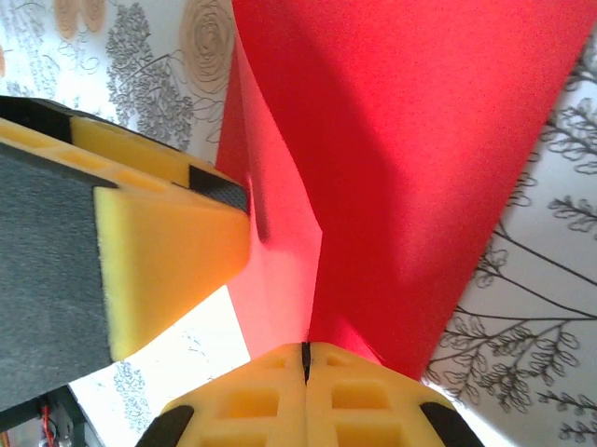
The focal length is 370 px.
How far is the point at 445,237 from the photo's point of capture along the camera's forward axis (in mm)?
83

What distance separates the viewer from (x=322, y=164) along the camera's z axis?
102 mm

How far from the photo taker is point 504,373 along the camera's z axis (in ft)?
0.268

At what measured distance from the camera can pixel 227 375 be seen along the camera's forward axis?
0.074 metres

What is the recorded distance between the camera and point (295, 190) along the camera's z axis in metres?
0.110

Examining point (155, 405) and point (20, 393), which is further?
point (155, 405)

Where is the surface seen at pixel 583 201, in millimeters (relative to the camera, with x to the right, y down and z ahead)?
(53, -4, 67)

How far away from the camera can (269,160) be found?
117 mm

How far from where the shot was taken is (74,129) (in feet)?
0.380

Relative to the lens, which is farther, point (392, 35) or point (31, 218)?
point (392, 35)

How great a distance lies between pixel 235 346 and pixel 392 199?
9.7 cm

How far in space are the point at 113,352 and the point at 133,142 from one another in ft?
0.240

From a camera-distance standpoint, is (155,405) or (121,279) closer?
(121,279)

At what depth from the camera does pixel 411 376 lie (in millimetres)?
95

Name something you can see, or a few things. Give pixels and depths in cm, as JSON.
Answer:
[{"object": "red paper", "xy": [401, 140], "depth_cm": 8.6}]

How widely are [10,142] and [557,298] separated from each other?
11.0cm

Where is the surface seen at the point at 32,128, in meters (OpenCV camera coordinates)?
(-0.085, -0.030, 0.114)

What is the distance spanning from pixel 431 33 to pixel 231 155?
0.077 metres
